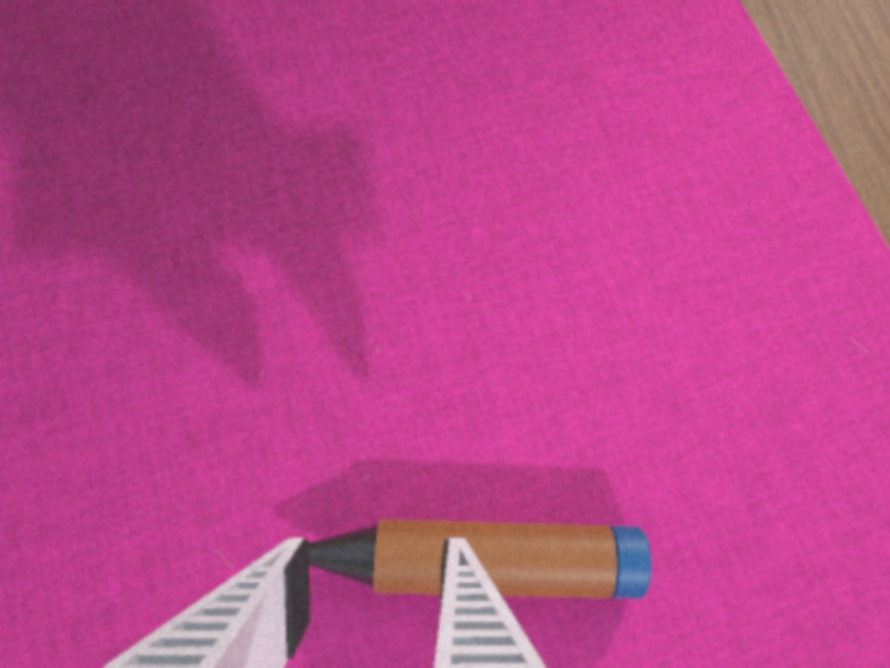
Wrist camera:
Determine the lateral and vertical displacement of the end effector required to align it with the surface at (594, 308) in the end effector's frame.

right by 5.7 cm / up by 4.8 cm

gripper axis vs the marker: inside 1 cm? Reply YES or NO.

NO

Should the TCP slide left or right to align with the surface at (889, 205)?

right

